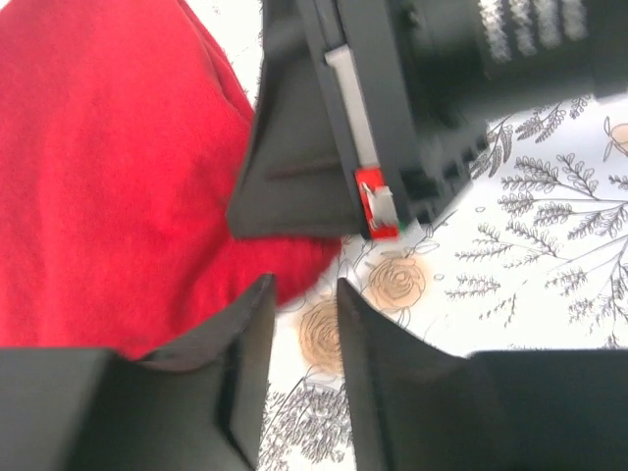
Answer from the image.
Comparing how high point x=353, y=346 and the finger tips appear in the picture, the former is lower.
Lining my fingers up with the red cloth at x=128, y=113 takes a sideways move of 9 centimetres to the left.
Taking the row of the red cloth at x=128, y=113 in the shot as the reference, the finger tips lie below it.
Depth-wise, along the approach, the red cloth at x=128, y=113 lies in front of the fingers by 8 centimetres.
